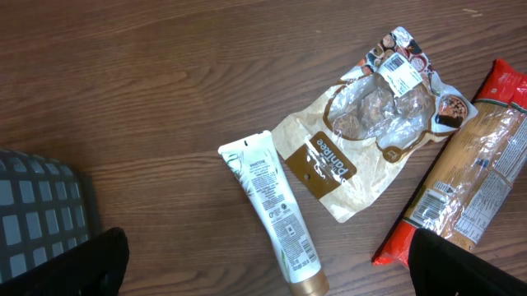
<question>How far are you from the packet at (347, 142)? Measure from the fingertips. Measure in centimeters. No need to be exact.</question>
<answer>26 cm</answer>
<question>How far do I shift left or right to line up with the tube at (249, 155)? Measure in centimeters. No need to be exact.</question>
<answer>2 cm to the left</answer>
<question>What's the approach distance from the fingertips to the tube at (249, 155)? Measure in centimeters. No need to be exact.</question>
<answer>24 cm</answer>
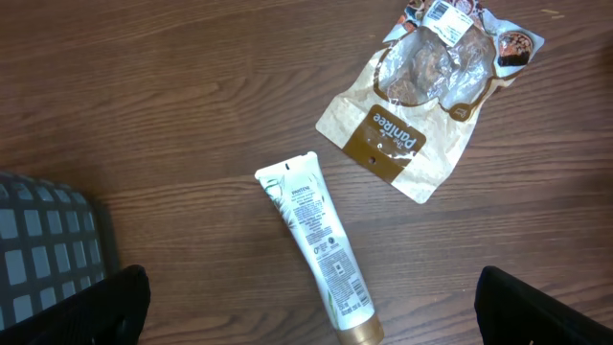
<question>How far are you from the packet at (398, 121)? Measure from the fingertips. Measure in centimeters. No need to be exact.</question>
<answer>29 cm</answer>
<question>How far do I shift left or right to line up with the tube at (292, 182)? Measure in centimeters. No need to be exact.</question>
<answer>2 cm to the left</answer>
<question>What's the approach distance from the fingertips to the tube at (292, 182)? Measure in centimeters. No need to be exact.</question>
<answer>23 cm</answer>
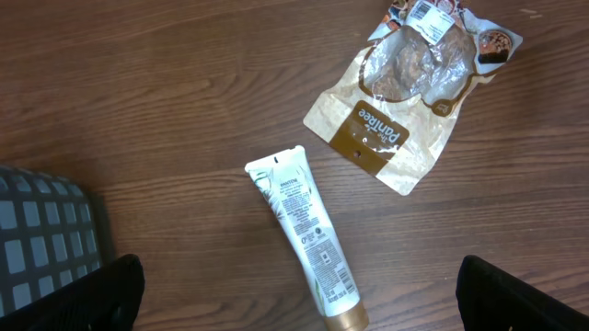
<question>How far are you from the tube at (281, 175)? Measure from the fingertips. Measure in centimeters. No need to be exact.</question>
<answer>25 cm</answer>
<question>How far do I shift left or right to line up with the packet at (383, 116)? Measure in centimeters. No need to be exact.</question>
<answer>10 cm to the right</answer>
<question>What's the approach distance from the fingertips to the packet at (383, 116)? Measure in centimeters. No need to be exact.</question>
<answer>28 cm</answer>
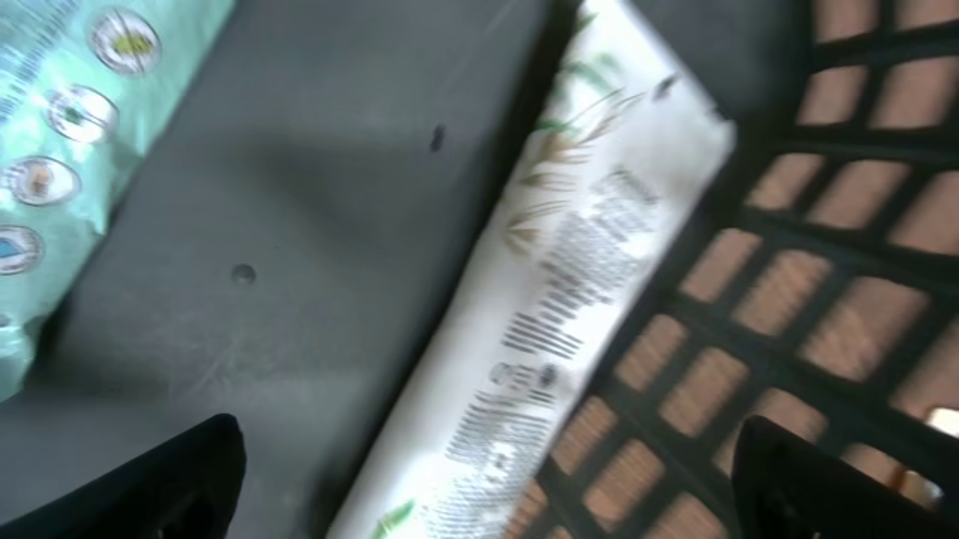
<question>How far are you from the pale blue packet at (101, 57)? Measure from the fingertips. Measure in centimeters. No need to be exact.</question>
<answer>12 cm</answer>
